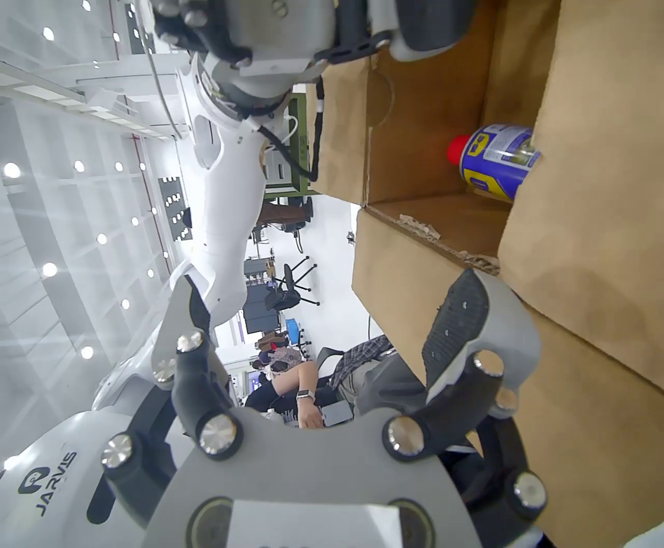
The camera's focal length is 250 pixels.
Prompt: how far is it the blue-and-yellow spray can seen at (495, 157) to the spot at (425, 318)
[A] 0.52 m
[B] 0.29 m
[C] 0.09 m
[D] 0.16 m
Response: D

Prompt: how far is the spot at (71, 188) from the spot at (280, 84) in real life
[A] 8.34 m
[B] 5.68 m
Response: B

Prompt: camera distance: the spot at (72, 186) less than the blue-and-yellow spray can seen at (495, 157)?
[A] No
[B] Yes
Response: A

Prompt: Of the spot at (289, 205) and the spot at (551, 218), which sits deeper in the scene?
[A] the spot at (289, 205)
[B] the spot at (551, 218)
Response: A

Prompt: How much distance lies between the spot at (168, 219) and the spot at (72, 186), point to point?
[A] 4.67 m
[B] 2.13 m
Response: B

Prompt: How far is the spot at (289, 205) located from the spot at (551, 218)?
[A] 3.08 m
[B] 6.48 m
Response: A

